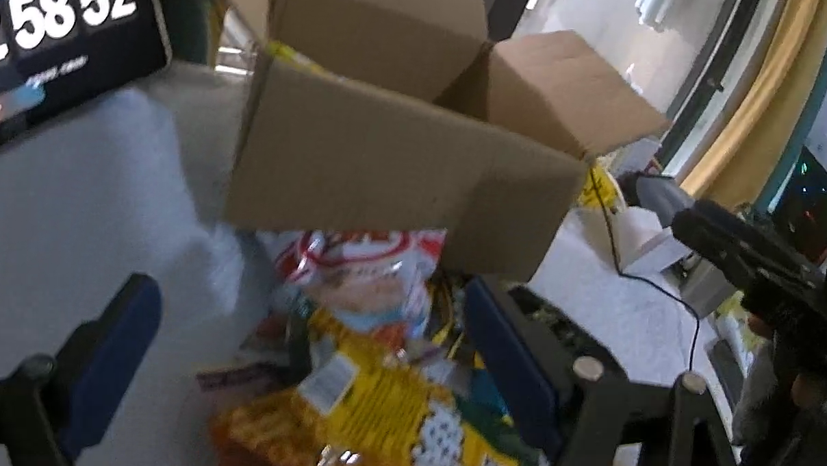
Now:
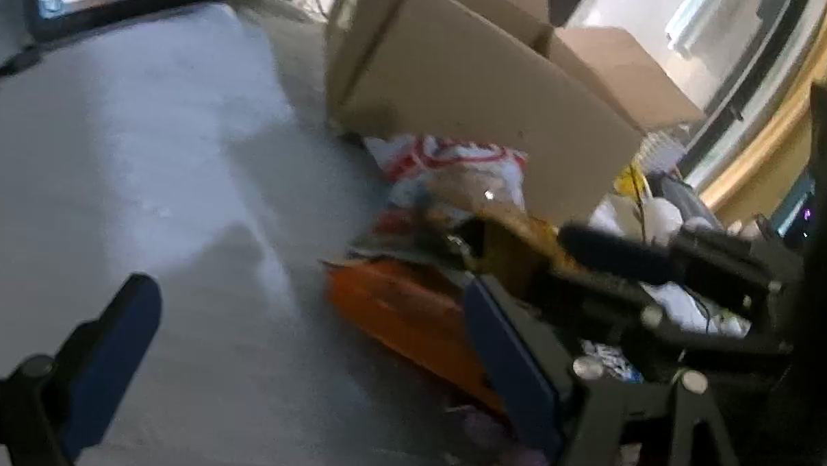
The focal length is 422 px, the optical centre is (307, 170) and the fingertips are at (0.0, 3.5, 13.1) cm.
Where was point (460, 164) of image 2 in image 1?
[347, 266]
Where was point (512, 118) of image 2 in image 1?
[421, 185]
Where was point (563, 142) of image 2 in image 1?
[487, 196]
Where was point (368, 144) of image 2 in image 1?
[260, 238]
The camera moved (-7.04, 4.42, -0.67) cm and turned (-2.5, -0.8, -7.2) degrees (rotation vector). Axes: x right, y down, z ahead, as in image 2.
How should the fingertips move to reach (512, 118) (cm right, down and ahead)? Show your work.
Match in image 1: (421, 185)
Lens distortion: too large to triangulate
Estimated depth: about 27.3 cm
Right of the camera: about 14.6 cm
Down from the camera: about -3.7 cm
From the fingertips = (right, down, depth) - fingertips = (14.6, -3.7, 27.3) - (0.0, 3.5, 13.1) = (14.6, -7.2, 14.2) cm
Between the fingers? no
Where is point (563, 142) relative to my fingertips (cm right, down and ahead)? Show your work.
Match in image 1: (487, 196)
Lens distortion: too large to triangulate
Estimated depth: about 29.3 cm
Right of the camera: about 20.5 cm
Down from the camera: about -2.3 cm
From the fingertips = (right, down, depth) - fingertips = (20.5, -2.3, 29.3) - (0.0, 3.5, 13.1) = (20.5, -5.8, 16.2) cm
Between the fingers? no
